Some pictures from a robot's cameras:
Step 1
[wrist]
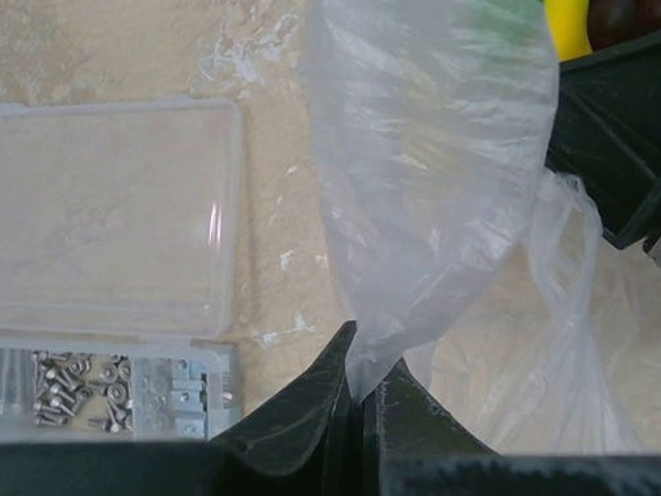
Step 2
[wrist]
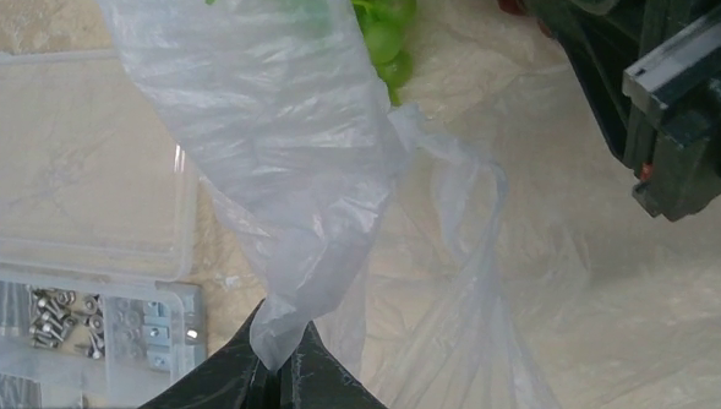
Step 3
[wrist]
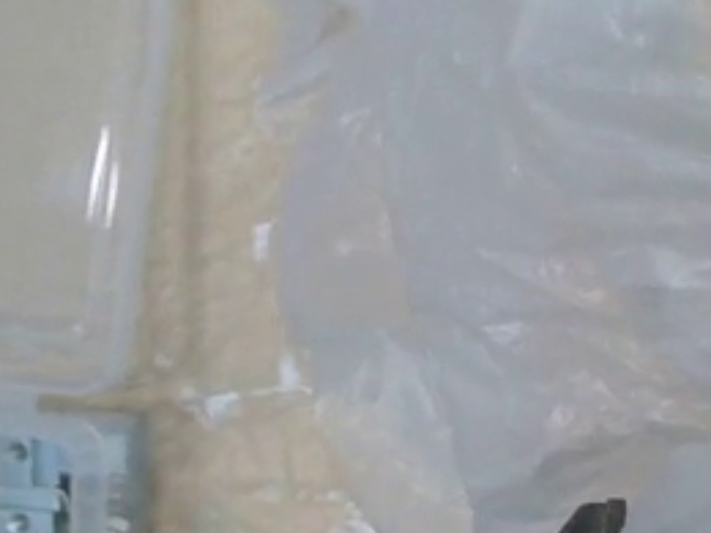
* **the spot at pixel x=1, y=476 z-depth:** 352 mm
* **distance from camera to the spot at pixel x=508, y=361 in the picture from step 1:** 291 mm
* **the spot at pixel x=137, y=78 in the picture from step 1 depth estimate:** 357 mm
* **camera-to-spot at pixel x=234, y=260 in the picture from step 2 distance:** 312 mm
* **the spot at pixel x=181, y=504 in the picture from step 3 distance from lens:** 345 mm
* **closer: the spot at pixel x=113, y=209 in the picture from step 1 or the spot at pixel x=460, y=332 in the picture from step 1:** the spot at pixel x=460, y=332 in the picture from step 1
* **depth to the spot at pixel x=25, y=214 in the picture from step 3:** 354 mm
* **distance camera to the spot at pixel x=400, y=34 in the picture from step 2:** 257 mm
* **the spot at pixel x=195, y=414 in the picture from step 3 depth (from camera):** 342 mm
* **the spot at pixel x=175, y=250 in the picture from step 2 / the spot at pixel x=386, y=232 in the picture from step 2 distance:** 126 mm
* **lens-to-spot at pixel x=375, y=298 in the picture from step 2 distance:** 290 mm
